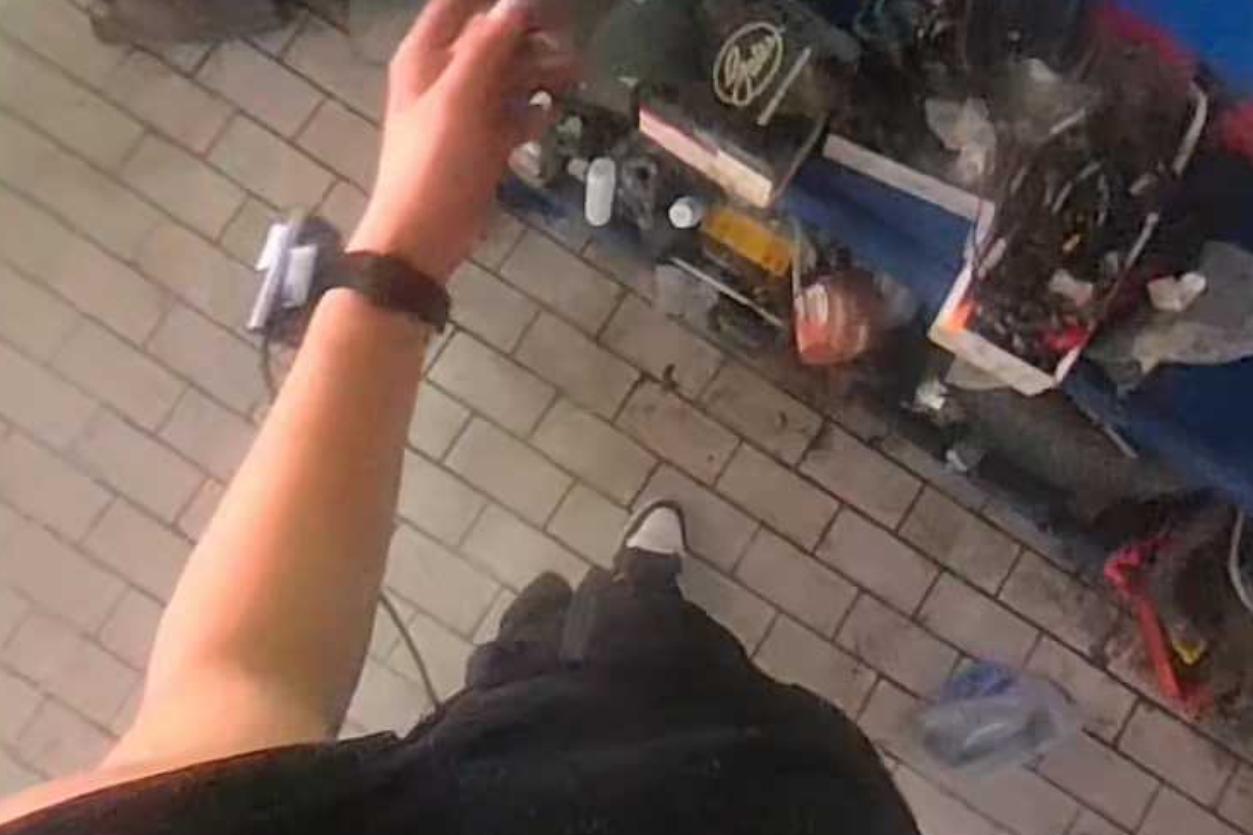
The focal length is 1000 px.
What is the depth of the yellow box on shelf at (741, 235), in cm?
147.2
